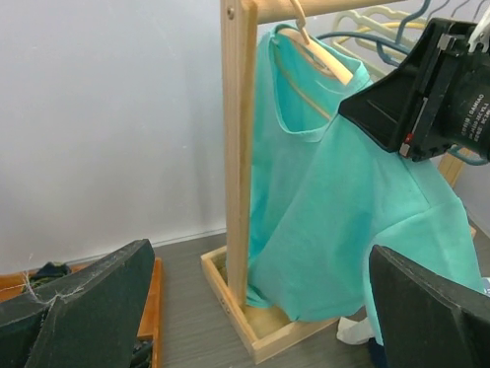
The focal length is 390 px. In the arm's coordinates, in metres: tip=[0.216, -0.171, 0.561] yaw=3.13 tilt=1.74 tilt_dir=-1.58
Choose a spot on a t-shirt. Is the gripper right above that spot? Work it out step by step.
T-shirt: at (332, 195)
Where the gripper would land: below the image
Gap right in the image ~ 0.076 m
Gap up in the image ~ 0.218 m
Image right, in the arm's axes = (cos(yaw), sin(yaw)) = (cos(3.13), sin(3.13)) = (-1.000, 0.012)
Image up, in the arm's axes = (-sin(yaw), cos(yaw)) = (-0.012, -1.000)
Move = gap right * image right + gap up * image up = 0.076 * (-1.000, 0.012) + 0.218 * (-0.012, -1.000) = (-0.079, -0.217) m
Goal = tip + move = (0.216, -0.171) + (-0.079, -0.217) = (0.137, -0.388) m
Distance to move = sqrt((-0.079)**2 + (-0.217)**2) = 0.231 m
Lined up (within 0.02 m)? 0.231 >= 0.02, so no
